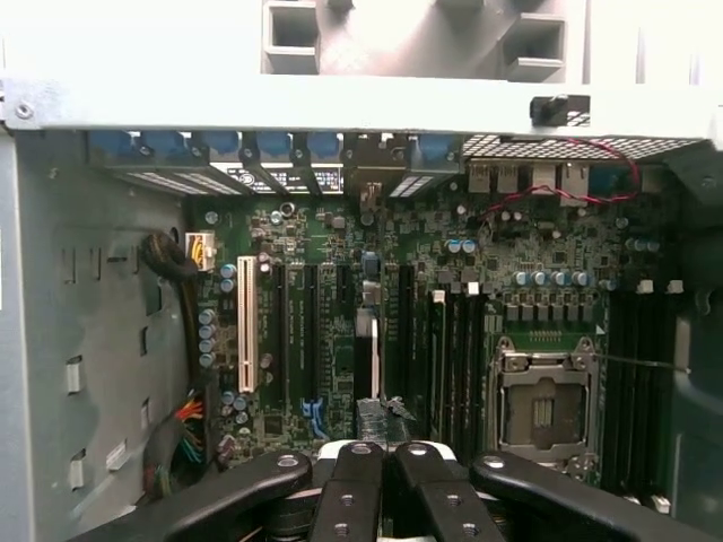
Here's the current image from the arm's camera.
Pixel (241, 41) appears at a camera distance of 29.4 cm.
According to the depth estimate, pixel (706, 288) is 27.6 cm from the camera.
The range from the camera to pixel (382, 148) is 17.6 cm.
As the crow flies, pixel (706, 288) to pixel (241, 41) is 34.0 cm.
